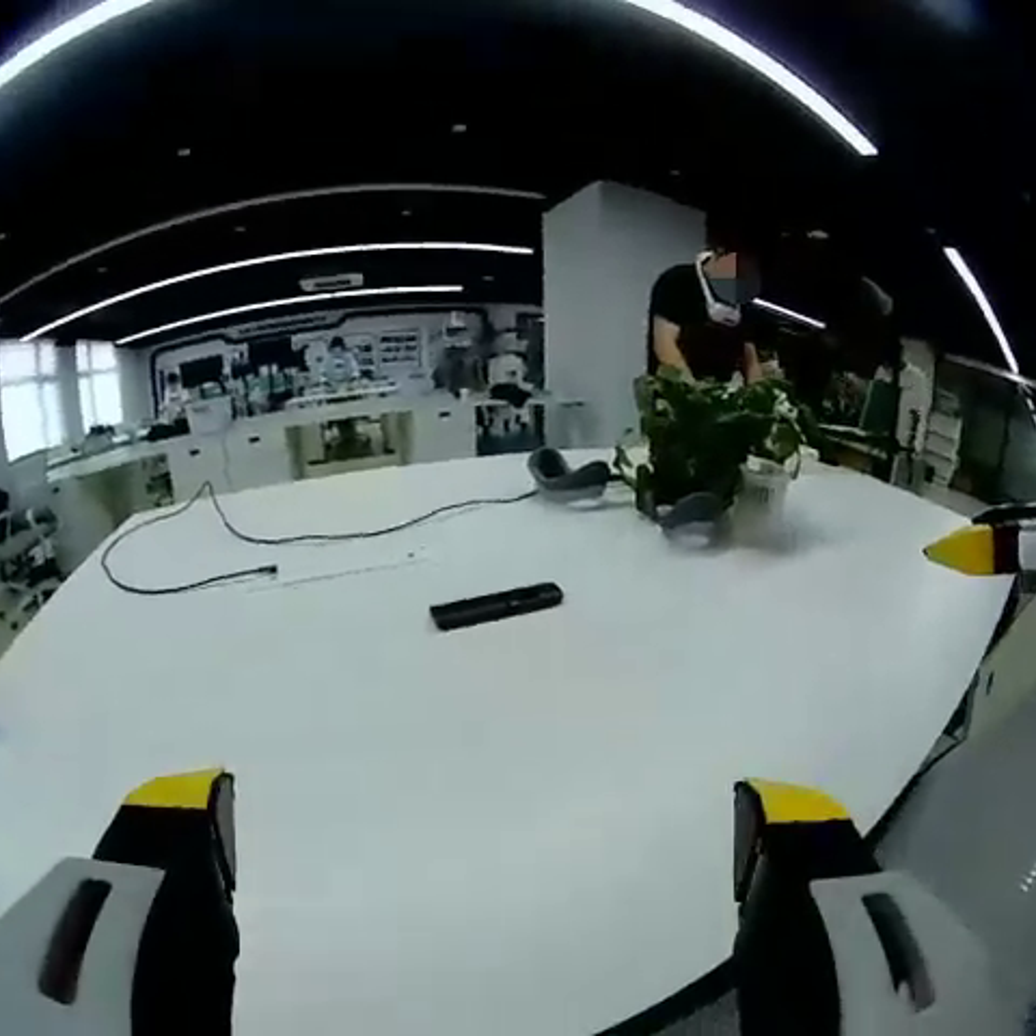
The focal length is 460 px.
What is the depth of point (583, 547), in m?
0.664
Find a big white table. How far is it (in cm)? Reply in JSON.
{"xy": [426, 756], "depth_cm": 31.7}
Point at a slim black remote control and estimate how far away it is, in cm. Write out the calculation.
Pixel: (497, 609)
Opposite edges: (433, 620), (562, 592)
Span in pixels = √((562 - 433)² + (620 - 592)²) = 132 px
Real span ≈ 15.1 cm
Depth = focal length · real span / span in pixels = 460 · 15.1 / 132 = 52.6 cm
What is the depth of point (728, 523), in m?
0.689
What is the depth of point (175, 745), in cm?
29.9
